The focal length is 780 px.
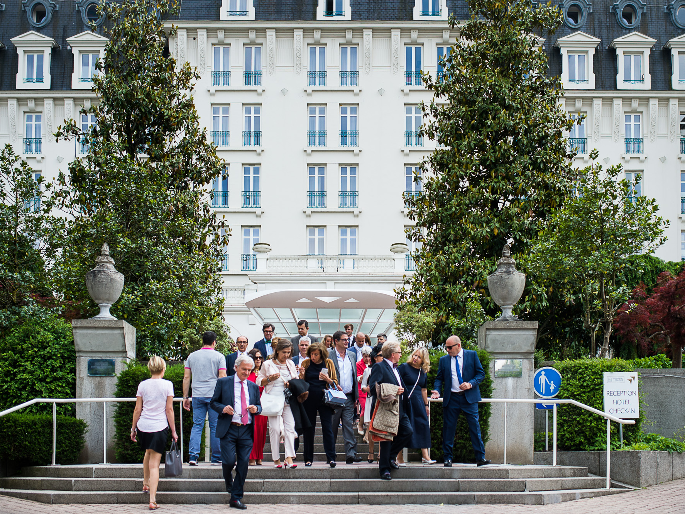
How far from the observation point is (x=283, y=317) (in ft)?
79.4

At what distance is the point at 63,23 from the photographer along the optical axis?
38082mm

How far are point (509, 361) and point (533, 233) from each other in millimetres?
6584

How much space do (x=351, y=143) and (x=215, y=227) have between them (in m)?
16.5

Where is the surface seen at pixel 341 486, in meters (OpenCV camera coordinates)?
(-0.01, 3.03, 10.31)

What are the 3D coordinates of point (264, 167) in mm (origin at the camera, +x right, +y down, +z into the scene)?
(-3490, -3992, 34940)

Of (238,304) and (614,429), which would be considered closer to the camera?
(614,429)

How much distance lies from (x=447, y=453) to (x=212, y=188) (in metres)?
25.5

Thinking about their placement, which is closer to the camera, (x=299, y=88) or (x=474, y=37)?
(x=474, y=37)

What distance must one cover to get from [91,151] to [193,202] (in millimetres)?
2689

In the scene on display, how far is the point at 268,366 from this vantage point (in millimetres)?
10722

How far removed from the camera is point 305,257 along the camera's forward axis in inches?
1175

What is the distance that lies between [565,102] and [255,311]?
1981 centimetres

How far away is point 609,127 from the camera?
3554cm

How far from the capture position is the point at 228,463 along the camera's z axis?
9556 millimetres

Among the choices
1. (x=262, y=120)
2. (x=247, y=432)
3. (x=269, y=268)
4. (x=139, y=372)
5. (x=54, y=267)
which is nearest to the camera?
(x=247, y=432)

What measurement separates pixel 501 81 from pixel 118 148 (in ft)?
29.9

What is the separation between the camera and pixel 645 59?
3573cm

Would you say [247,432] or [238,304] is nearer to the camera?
[247,432]

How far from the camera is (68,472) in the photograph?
1100 centimetres

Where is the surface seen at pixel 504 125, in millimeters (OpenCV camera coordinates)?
(3704, -3000, 17689)

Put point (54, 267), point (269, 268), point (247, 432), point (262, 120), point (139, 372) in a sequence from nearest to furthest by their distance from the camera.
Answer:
point (247, 432) → point (139, 372) → point (54, 267) → point (269, 268) → point (262, 120)

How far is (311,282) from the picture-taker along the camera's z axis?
29790 millimetres
